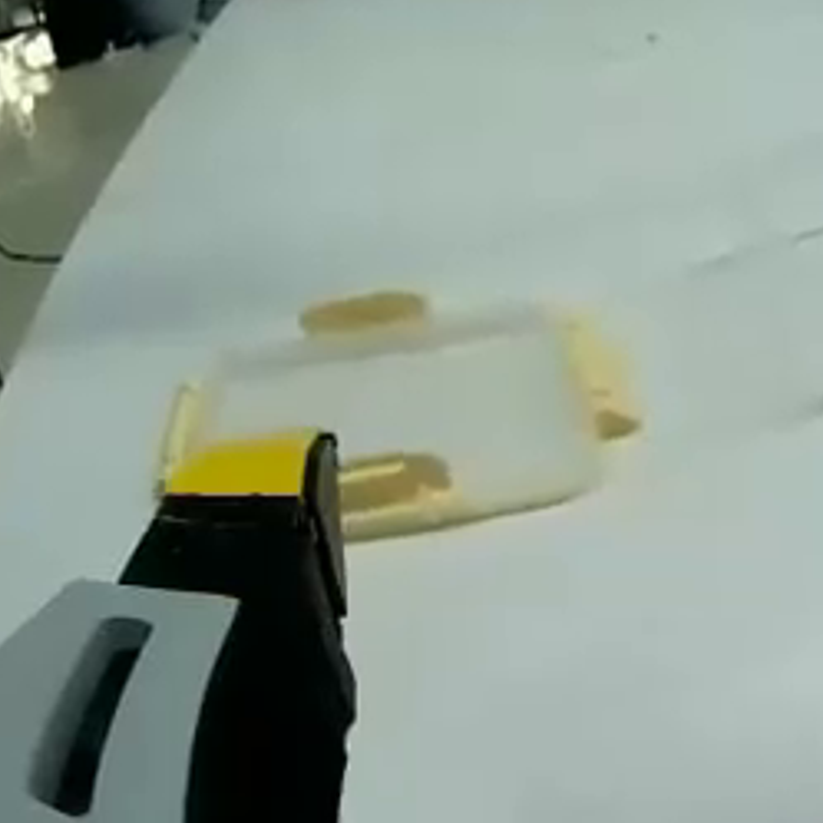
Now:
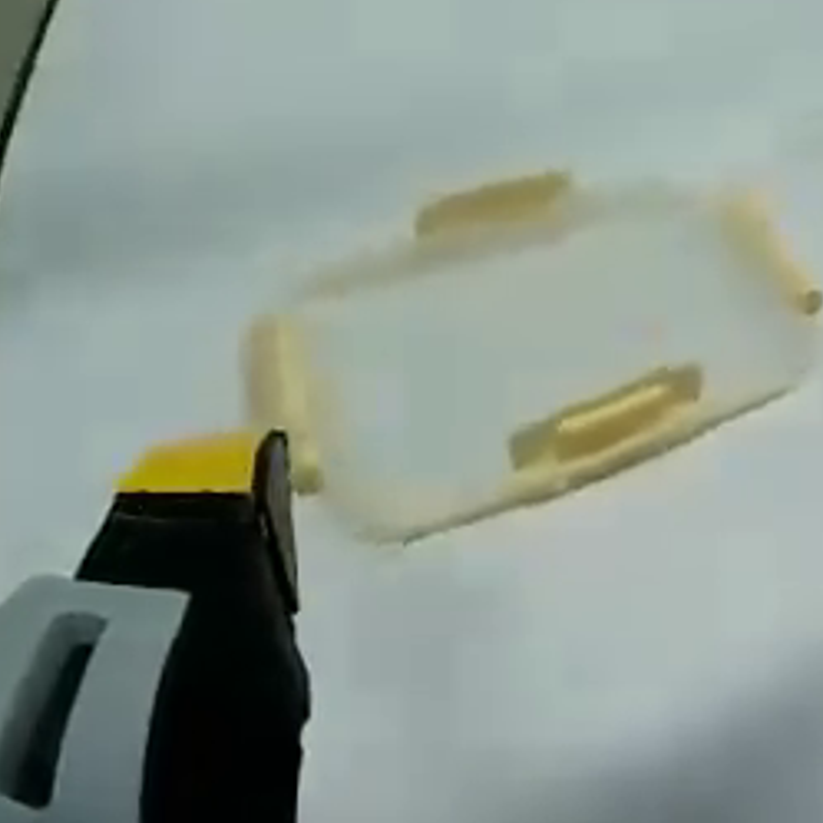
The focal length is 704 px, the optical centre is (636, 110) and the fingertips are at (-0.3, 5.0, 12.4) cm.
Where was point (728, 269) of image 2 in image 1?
[562, 386]
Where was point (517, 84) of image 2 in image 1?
[504, 207]
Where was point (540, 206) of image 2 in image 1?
[407, 320]
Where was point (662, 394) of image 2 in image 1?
[405, 476]
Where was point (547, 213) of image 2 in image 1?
[418, 326]
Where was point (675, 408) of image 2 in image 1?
[425, 492]
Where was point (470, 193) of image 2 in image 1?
[342, 302]
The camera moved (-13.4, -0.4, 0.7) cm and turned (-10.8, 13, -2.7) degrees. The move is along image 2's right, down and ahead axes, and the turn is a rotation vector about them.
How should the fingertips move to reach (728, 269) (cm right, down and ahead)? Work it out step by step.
In image 1: (562, 386)
Lens distortion: noticeable, but triangulation still works here
With the camera's turn undone = (562, 386) rotated by (10.8, -13, 2.7) degrees = (392, 244)
Disparity in x = 392 - 728 = -336 px
Pixels from centre = 392 - 636 = -244 px
Depth = (focal length * move right - pixels from centre * move ahead) / disparity = (704 * (-13.4) - (-244) * 0.7) / (-336) = (-9433.6 - (-170.8)) / (-336) = -9262.8 / (-336) = 27.6 cm
Right of the camera: about 3.7 cm
Down from the camera: about 6.4 cm
From the fingertips = (right, down, depth) - fingertips = (3.7, 6.4, 27.6) - (-0.3, 5.0, 12.4) = (4.0, 1.4, 15.2) cm
Would closing now pinch that exact spot? no
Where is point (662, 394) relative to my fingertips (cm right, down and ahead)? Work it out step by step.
In image 1: (405, 476)
Lens distortion: too large to triangulate
Depth: about 18.9 cm
Right of the camera: about 0.7 cm
Down from the camera: about 8.1 cm
From the fingertips = (right, down, depth) - fingertips = (0.7, 8.1, 18.9) - (-0.3, 5.0, 12.4) = (1.0, 3.1, 6.5) cm
Would closing now pinch that exact spot? no
